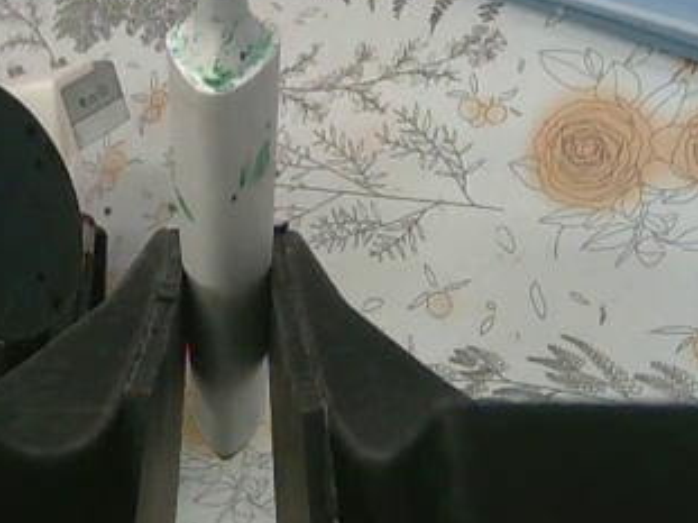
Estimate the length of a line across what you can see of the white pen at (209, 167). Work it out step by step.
Actual size: about 1.2 cm
Edge pixels: (173, 167), (274, 167)
Apparent size = 274 - 173 = 101 px
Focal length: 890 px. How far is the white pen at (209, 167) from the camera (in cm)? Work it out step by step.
Distance from the camera = focal length * actual size / apparent size = 890 * 1.2 / 101 = 10.6 cm
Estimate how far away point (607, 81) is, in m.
0.321
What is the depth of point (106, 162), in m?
0.423
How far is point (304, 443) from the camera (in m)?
0.067
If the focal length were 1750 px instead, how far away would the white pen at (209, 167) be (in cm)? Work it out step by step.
Distance from the camera = focal length * actual size / apparent size = 1750 * 1.2 / 101 = 20.8 cm
